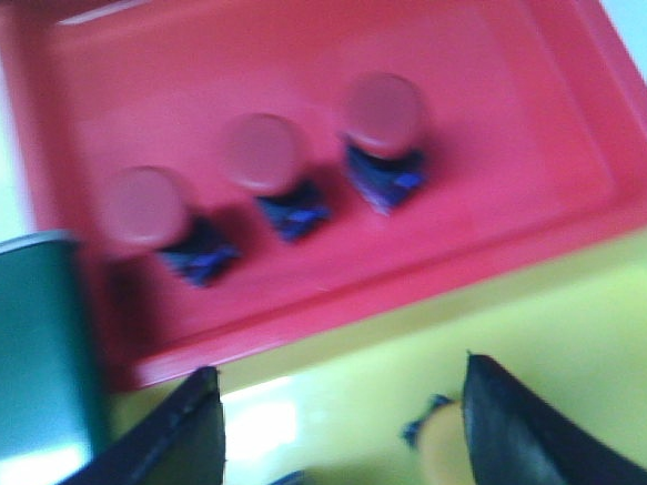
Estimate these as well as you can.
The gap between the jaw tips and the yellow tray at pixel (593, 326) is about 22 cm.
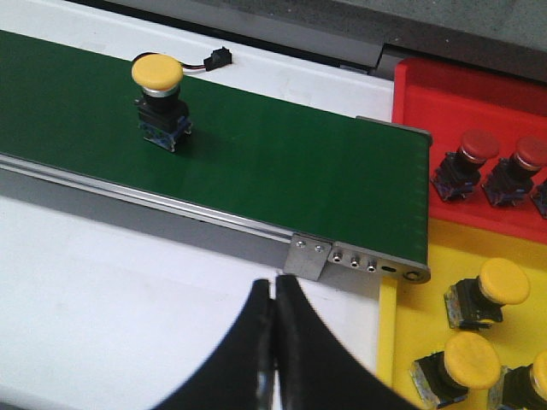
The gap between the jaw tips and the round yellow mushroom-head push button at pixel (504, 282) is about 28 cm.
